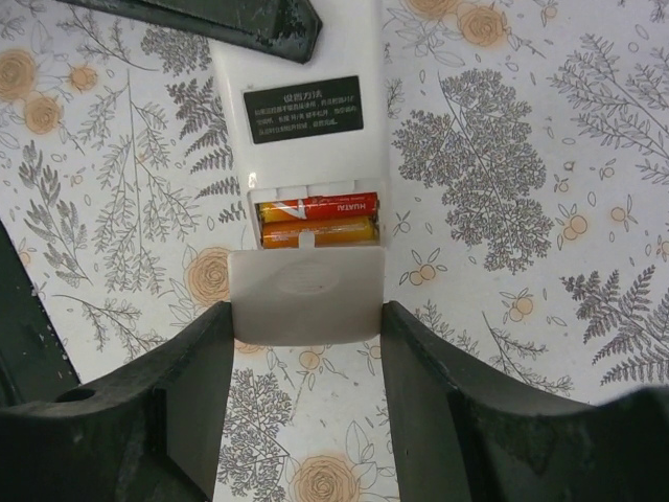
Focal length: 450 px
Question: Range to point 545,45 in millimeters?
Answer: 296 millimeters

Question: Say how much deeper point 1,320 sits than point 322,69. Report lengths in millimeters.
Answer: 156 millimeters

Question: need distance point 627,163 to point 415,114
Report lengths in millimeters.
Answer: 132 millimeters

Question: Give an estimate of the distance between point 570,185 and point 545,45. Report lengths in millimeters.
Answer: 92 millimeters

